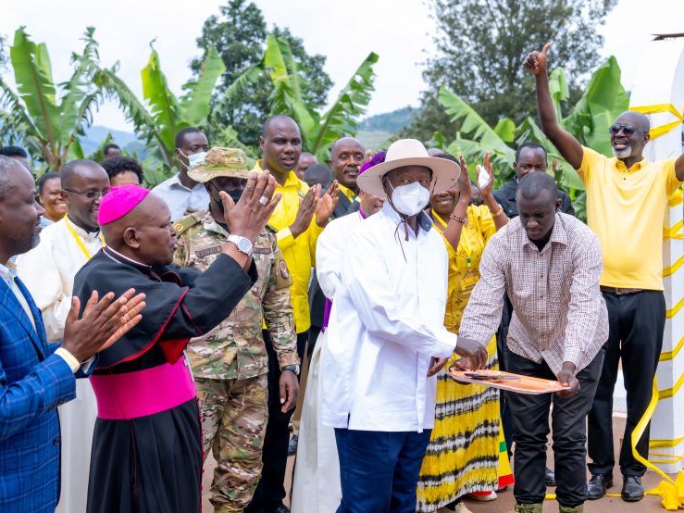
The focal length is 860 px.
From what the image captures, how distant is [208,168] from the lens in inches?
176

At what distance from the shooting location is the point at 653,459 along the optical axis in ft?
21.5

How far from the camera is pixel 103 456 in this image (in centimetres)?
326

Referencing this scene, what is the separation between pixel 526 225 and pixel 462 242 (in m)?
0.95

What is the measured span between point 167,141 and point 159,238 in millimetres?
12099

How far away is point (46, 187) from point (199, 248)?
157 cm

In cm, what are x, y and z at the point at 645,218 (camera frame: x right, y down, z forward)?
(212, -27, 597)

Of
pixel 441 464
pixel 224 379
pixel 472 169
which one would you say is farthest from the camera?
pixel 472 169

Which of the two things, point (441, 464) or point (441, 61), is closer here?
point (441, 464)

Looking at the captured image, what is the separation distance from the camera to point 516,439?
15.8ft

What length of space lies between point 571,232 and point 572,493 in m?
1.45

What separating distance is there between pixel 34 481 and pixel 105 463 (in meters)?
0.43

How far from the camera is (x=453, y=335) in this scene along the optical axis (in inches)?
158

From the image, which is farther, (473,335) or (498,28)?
(498,28)

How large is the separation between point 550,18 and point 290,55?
1945 centimetres

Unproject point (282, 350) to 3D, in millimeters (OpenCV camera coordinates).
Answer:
(-336, 533, 4876)

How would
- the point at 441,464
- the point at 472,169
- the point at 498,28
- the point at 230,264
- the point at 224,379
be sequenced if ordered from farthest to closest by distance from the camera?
the point at 498,28, the point at 472,169, the point at 441,464, the point at 224,379, the point at 230,264

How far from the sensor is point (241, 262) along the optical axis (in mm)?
3069

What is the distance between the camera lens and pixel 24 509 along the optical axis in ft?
9.16

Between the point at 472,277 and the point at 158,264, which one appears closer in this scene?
the point at 158,264

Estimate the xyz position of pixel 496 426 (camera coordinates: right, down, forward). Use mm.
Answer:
(1048, 1151, 5802)

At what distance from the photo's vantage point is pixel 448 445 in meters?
5.42

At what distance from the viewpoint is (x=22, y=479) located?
2789mm
